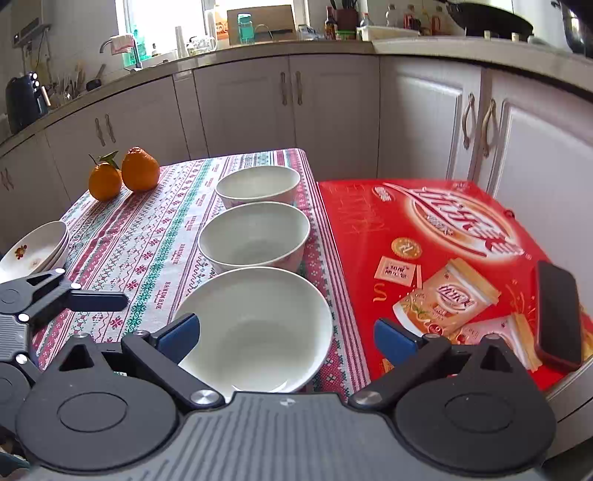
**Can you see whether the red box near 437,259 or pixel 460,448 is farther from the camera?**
red box near 437,259

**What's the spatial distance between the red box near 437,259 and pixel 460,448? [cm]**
30.6

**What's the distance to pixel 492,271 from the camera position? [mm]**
274

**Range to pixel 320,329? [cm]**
17.9

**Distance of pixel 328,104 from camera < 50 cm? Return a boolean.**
False

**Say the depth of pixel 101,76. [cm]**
110.1

